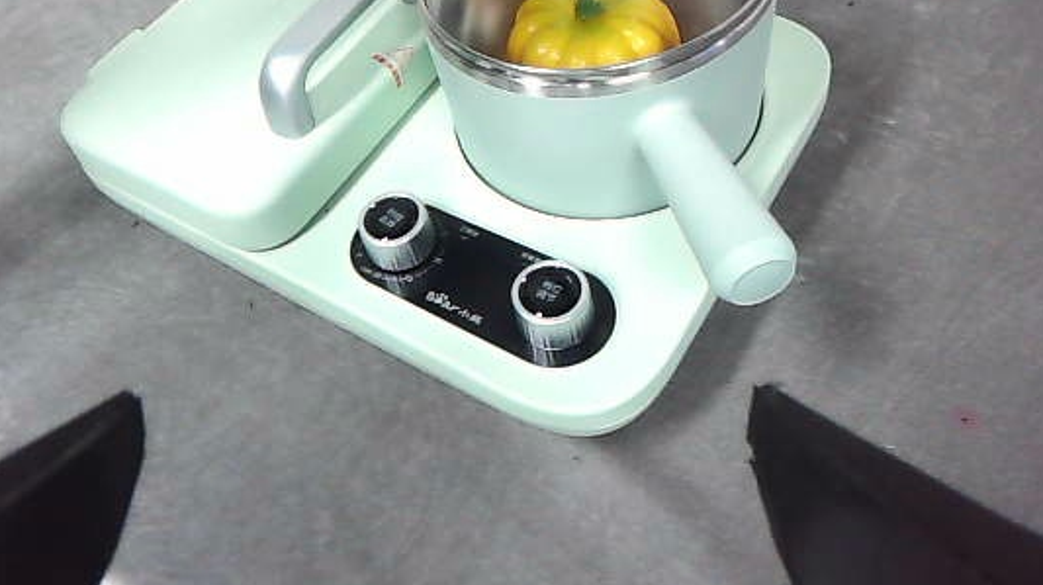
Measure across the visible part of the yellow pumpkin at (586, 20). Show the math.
True size ~ 7.5 cm
Edges: (510, 33), (668, 7)
Apparent size = sqrt((668 - 510)**2 + (33 - 7)**2) = 160 px
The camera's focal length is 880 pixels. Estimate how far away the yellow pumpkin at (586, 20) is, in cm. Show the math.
Distance = focal length * true size / apparent size = 880 * 7.5 / 160 = 41.2 cm
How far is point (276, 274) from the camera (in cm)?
43.0
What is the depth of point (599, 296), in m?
0.378
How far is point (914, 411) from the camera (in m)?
0.378
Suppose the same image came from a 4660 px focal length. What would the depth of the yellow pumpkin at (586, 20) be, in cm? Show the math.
Distance = focal length * true size / apparent size = 4660 * 7.5 / 160 = 218.4 cm
